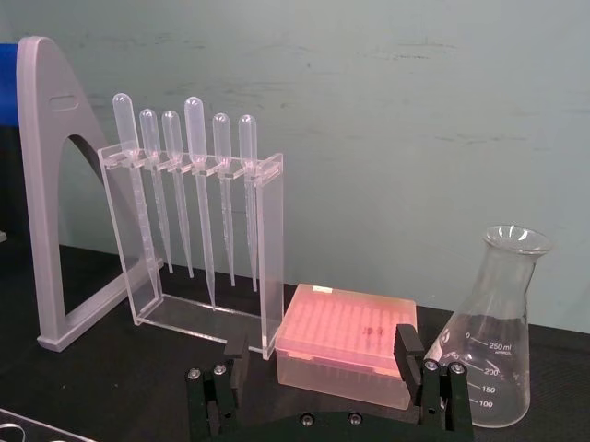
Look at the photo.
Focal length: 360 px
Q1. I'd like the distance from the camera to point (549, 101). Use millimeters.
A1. Roughly 539 millimeters.

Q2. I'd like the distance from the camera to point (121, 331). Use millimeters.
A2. Roughly 374 millimeters.

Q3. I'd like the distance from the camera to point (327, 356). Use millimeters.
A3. Roughly 291 millimeters.

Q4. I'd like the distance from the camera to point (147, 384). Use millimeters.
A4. Roughly 317 millimeters.

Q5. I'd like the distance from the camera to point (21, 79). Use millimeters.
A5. Roughly 291 millimeters.

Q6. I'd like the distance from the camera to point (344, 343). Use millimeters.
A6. Roughly 294 millimeters.

